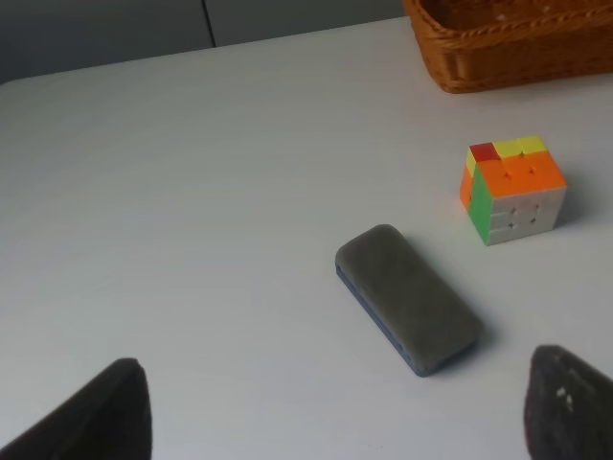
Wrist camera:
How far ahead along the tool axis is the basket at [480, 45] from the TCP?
406 mm
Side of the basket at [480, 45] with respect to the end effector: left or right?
right
